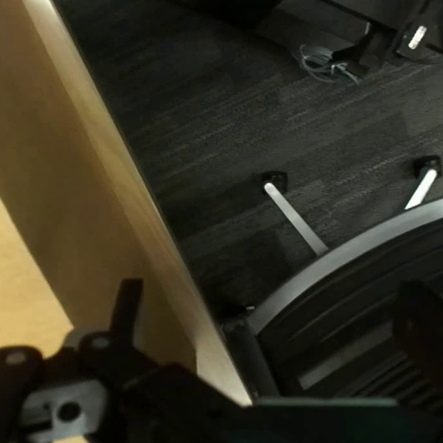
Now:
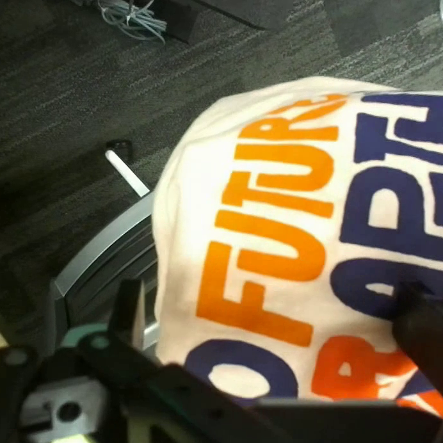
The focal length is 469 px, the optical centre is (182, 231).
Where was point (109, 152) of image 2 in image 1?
[267, 184]
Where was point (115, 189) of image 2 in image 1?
[264, 218]
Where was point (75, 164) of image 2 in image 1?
[228, 194]
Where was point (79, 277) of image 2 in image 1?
[275, 316]
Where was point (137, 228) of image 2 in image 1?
[337, 273]
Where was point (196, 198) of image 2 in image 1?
out of view
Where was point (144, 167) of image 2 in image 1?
[294, 198]
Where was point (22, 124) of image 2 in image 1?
[182, 154]
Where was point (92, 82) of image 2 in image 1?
[252, 115]
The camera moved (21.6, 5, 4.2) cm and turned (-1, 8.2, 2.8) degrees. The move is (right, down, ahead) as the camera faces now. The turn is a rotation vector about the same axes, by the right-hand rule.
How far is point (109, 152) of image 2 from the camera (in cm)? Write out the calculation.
Match in image 1: (267, 184)
Lens distortion: small
Without the rotation = (267, 184) rotated by (1, -8.2, -2.8) degrees = (197, 174)
Parallax in x = 197 - 109 = 88 px
Pixels from centre = 197 - 182 = 15 px
Depth = (focal length × move right - pixels from centre × move ahead) / parallax = (469 × 21.6 - 15 × 4.2) / 88 = (10130.4 - 63) / 88 = 10067.4 / 88 = 114.4 cm
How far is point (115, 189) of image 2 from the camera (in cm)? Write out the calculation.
Match in image 1: (264, 218)
Lens distortion: small
Without the rotation = (264, 218) rotated by (1, -8.2, -2.8) degrees = (195, 208)
Parallax in x = 195 - 115 = 80 px
Pixels from centre = 195 - 182 = 13 px
Depth = (focal length × move right - pixels from centre × move ahead) / parallax = (469 × 21.6 - 13 × 4.2) / 80 = (10130.4 - 54.6) / 80 = 10075.8 / 80 = 125.9 cm
